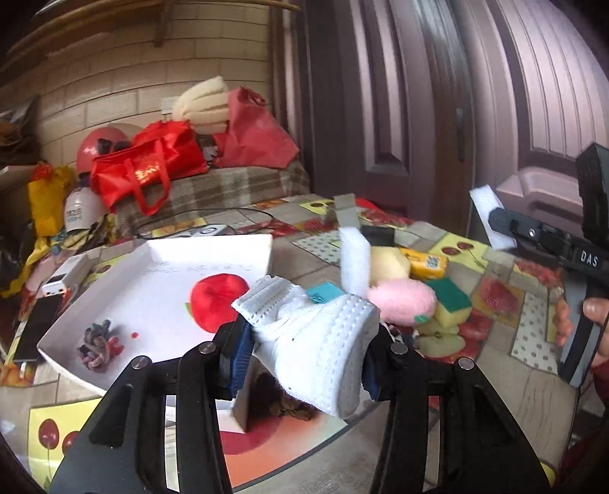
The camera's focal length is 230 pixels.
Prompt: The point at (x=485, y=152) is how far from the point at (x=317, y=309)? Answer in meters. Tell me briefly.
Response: Straight line: 0.723 m.

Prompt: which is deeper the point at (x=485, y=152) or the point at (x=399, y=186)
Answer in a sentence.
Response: The point at (x=399, y=186) is further away.

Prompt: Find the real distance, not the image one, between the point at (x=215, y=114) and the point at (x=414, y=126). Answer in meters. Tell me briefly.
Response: ~0.711 m

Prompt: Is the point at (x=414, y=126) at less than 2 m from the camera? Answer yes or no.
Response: Yes.

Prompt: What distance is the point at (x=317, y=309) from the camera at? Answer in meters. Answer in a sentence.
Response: It's about 0.097 m away.

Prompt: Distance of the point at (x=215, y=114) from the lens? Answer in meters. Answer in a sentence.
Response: It's 0.725 m away.

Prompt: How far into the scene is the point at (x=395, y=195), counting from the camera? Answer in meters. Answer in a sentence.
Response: I'd say 0.824 m.

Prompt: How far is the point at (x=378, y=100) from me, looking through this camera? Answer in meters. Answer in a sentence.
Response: The camera is 0.739 m from the point at (x=378, y=100).

